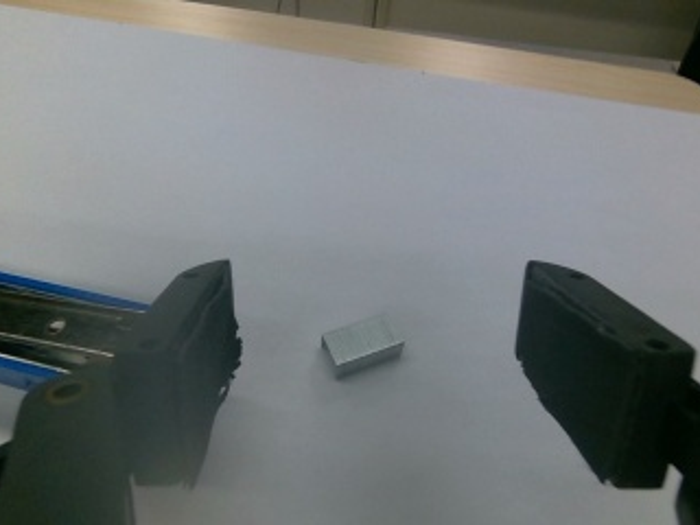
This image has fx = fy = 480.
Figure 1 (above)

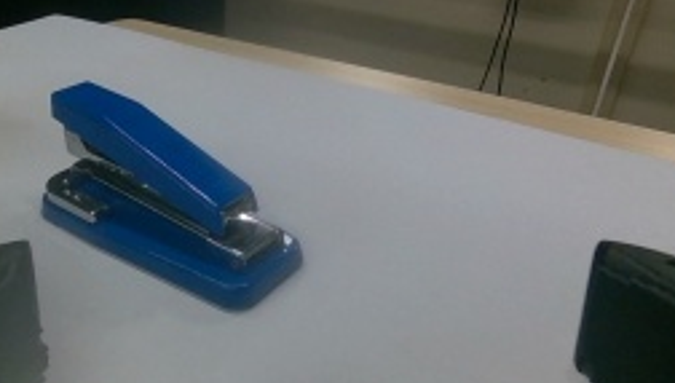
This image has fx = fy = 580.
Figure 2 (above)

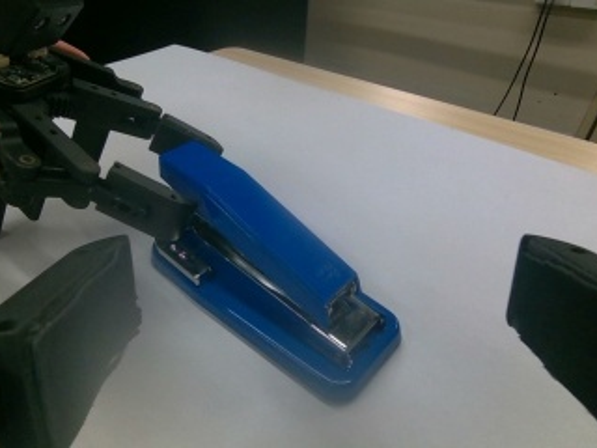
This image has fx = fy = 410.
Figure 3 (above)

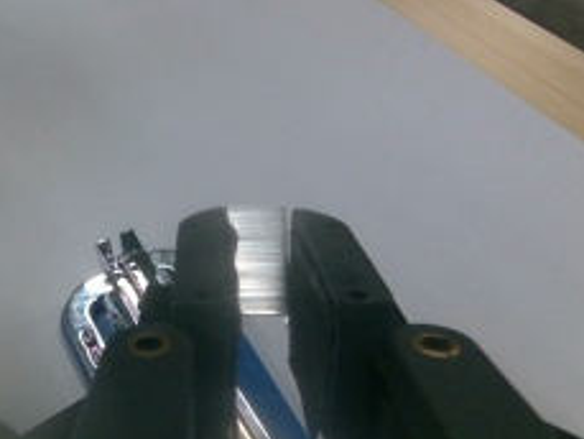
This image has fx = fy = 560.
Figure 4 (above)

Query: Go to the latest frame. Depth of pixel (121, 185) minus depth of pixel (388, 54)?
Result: About -3.1 inches
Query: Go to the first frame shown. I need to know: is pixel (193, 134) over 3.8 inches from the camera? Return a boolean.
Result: True
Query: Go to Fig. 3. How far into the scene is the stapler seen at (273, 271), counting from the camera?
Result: About 6.6 inches
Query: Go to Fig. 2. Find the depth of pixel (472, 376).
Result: About 8.2 inches
